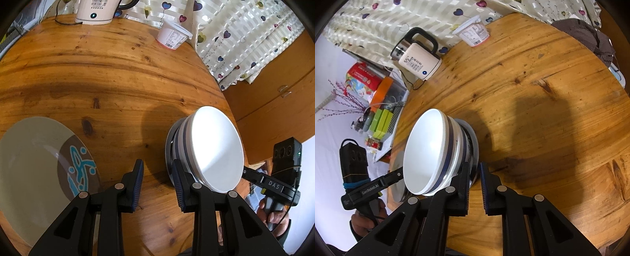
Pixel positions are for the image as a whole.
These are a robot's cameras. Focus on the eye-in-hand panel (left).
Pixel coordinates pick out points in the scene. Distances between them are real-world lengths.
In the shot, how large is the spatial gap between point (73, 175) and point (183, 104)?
9.19 inches

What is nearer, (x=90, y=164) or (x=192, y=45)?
(x=90, y=164)

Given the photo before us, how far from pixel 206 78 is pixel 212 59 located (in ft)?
1.900

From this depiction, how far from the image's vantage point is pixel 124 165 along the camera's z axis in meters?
0.146

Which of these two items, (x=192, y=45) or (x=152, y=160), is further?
(x=192, y=45)

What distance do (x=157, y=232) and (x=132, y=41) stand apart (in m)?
0.434

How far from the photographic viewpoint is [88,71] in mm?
169

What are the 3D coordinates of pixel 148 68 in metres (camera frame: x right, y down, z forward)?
(-0.018, -0.143, 0.245)

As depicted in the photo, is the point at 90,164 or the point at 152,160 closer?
the point at 90,164

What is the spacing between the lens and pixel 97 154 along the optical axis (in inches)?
5.31

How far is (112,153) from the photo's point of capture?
0.144m

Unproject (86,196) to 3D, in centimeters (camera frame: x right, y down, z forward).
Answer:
(-4.7, 4.3, 6.4)

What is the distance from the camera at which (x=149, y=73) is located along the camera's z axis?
240 millimetres

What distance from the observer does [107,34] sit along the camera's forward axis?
9.33 inches

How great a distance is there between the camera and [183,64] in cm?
34.0

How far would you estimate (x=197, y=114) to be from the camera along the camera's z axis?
0.442ft

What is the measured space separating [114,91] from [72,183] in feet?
0.487
